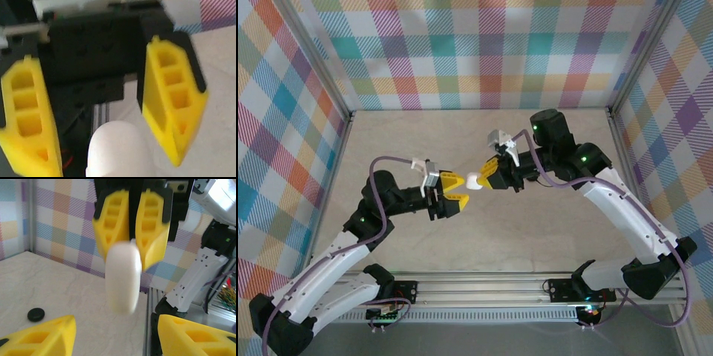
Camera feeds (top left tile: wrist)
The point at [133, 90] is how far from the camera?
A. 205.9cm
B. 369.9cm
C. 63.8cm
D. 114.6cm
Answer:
C
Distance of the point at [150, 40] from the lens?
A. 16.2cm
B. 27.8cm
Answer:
A
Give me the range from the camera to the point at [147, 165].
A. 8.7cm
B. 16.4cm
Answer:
A
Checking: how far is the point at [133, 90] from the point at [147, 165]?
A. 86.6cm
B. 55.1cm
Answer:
B
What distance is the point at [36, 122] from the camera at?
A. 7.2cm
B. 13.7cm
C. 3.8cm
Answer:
B
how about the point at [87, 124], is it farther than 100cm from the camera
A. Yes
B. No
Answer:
B
